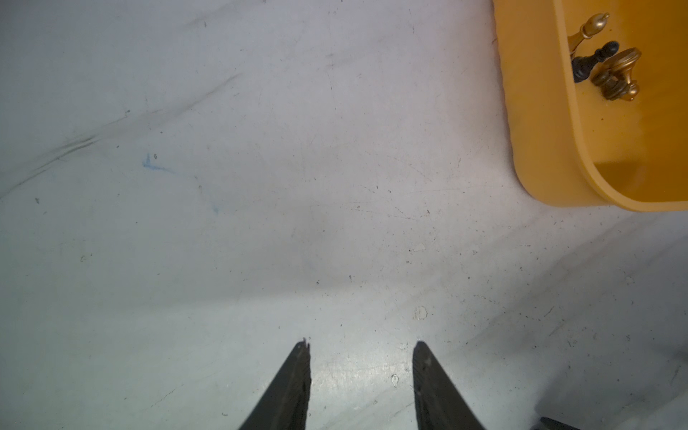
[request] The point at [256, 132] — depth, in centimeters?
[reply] Roughly 17.6 cm from the viewpoint.
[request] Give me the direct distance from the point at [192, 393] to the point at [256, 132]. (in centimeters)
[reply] Roughly 17.0 cm in a straight line.
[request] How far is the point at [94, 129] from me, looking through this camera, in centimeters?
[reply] It's about 16.0 cm away.
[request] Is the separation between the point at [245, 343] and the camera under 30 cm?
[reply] yes
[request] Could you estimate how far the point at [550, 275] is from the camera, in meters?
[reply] 0.206 m or so.
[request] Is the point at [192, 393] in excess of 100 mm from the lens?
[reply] yes
